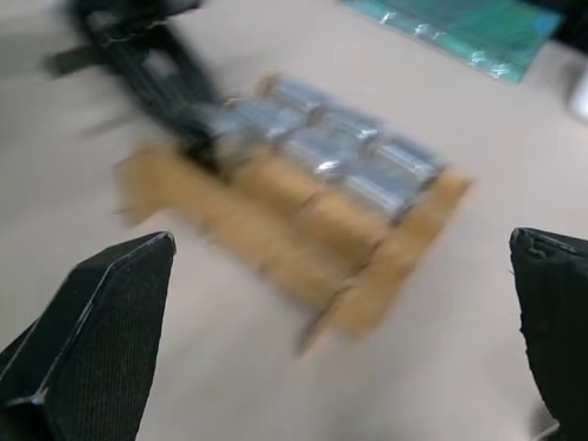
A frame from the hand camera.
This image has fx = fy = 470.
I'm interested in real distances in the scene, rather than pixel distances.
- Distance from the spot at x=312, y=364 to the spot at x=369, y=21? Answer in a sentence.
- Measured point to point, the spot at x=369, y=21 and the spot at x=312, y=364 are 45.1 cm apart.
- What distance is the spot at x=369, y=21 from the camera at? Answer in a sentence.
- From the lens, the spot at x=369, y=21 is about 55.1 cm away.
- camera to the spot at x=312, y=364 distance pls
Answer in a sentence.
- The depth of the spot at x=312, y=364 is 23.2 cm.
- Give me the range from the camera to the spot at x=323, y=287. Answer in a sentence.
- The depth of the spot at x=323, y=287 is 25.1 cm.
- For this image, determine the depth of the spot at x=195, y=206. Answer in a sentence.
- The camera is separated from the spot at x=195, y=206 by 26.8 cm.
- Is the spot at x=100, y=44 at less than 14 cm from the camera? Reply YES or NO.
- NO
